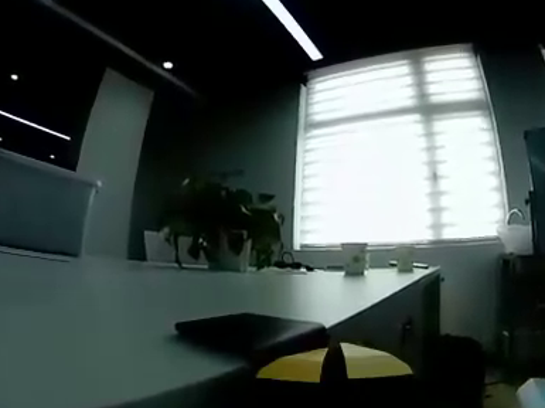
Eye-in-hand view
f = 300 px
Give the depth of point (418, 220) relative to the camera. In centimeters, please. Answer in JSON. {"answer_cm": 204.4}
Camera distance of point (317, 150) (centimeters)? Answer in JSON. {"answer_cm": 271.1}
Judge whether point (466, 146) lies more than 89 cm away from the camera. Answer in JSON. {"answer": true}
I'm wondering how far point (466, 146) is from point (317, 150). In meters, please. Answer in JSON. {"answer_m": 1.322}
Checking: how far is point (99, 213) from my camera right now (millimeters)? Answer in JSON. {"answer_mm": 2713}
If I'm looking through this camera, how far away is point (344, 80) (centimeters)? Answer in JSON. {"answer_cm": 274.0}
